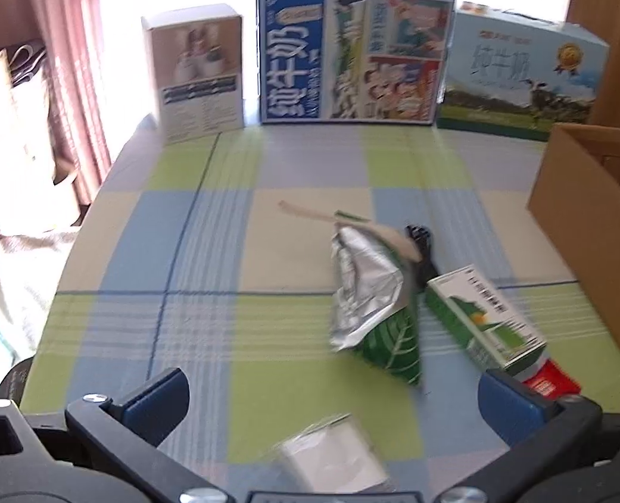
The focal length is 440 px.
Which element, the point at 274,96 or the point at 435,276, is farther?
the point at 274,96

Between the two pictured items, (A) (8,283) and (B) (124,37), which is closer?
(A) (8,283)

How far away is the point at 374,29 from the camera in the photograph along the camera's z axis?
0.57 metres

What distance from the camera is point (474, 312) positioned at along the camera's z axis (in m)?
0.37

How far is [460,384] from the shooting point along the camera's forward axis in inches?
13.75

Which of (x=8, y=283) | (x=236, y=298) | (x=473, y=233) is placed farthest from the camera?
(x=8, y=283)

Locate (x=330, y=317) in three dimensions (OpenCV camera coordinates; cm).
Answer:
(1.8, 6.0, 40.4)

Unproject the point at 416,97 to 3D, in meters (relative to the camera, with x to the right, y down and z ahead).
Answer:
(0.164, -0.242, 0.651)

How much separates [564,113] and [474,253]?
0.38 metres

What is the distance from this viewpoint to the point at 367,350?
0.34m

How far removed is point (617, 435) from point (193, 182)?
0.55m

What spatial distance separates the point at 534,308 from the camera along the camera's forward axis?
413 millimetres

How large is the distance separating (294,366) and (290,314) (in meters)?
0.06

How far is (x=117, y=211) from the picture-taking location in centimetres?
50.9

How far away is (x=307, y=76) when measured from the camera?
61.9cm

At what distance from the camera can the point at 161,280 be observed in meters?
0.43

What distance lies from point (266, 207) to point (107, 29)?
49.81 inches

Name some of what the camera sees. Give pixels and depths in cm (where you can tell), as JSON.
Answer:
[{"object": "small white box", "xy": [195, 71], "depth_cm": 56.8}, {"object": "green leaf-print foil bag", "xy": [376, 303], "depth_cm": 36.7}, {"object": "red packet", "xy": [552, 381], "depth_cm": 32.3}, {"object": "clear white packet", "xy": [332, 458]}]
